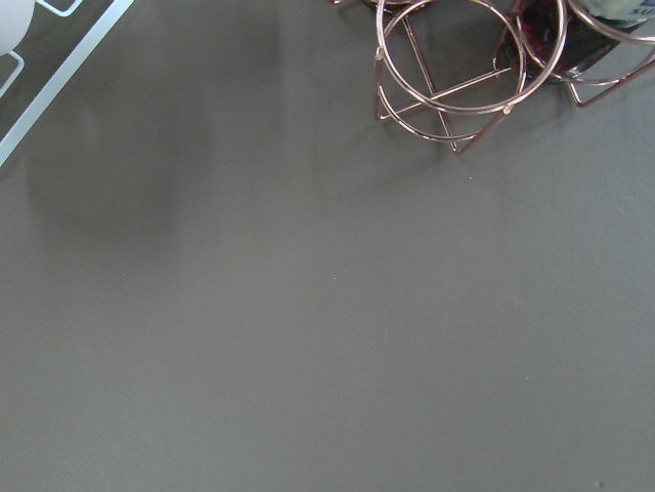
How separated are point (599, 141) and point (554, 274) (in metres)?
0.10

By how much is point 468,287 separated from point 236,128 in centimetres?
21.2

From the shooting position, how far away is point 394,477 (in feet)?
1.16

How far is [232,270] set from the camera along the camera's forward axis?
36.4 cm

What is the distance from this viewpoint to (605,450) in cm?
34.4

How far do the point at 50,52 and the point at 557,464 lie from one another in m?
0.49

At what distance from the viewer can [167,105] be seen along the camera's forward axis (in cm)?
36.9

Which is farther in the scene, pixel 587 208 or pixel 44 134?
pixel 44 134

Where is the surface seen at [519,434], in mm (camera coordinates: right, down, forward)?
(140, 136, 348)

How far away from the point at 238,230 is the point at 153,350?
114 millimetres

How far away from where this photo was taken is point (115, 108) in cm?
37.1

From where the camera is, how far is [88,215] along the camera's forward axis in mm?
371

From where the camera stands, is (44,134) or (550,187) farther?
(44,134)

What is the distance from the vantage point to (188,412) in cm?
36.4

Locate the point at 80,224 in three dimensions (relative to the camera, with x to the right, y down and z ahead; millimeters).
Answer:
(-193, -19, 372)

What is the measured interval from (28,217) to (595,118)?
1.441 ft

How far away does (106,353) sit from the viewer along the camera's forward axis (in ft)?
1.21

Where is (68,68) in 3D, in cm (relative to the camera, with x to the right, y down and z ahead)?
(-20.3, -14.1, 37.0)

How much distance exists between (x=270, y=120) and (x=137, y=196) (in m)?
0.12

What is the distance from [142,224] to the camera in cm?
36.9
